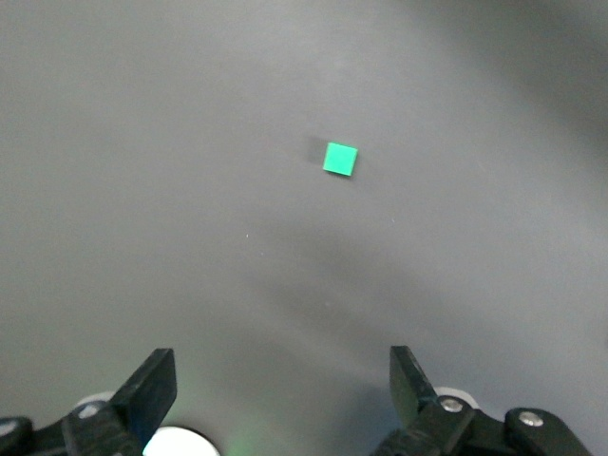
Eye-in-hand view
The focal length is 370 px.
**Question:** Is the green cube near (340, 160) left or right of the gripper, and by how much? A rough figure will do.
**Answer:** Right: 0.05 m

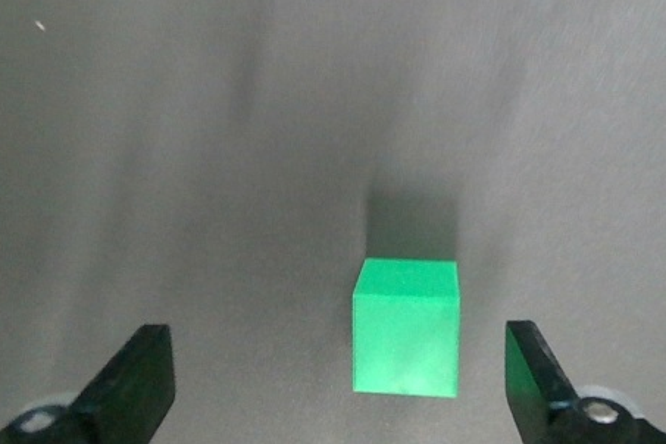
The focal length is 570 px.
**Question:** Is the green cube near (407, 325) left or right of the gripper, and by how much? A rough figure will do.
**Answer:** Right: 0.02 m

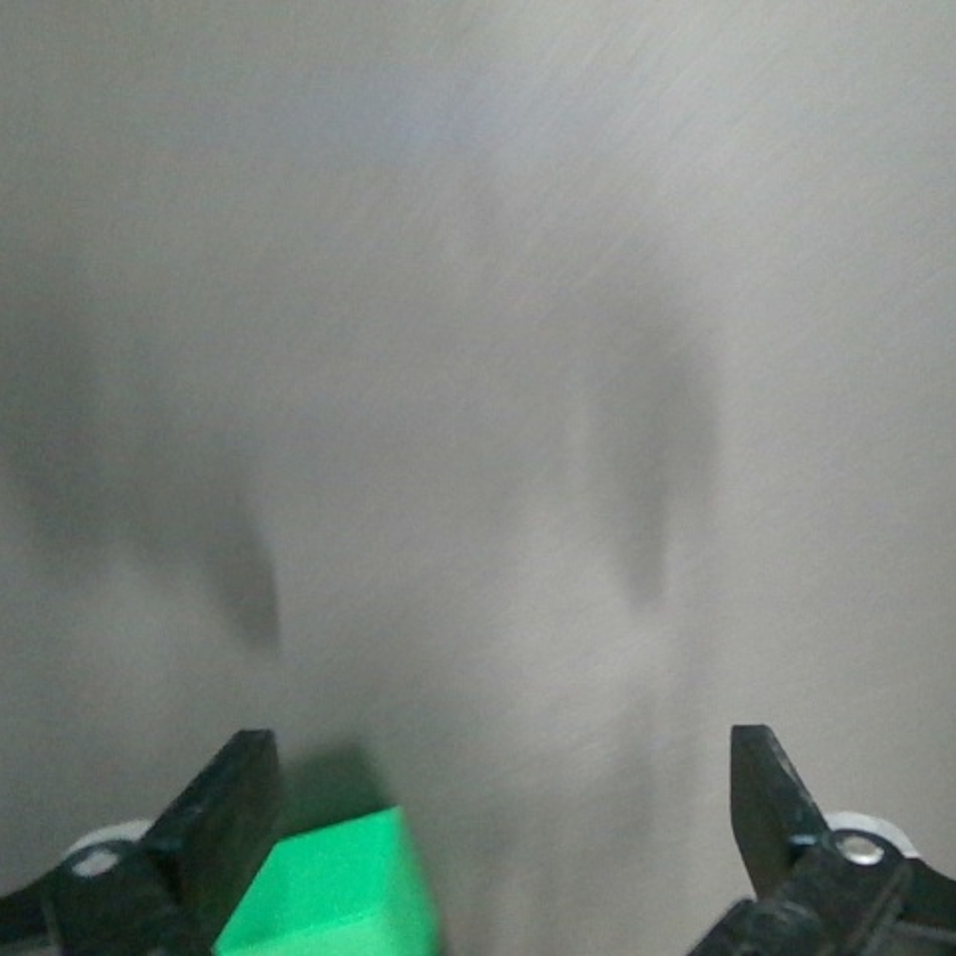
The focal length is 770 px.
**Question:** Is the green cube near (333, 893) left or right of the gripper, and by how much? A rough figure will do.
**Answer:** Left: 0.04 m

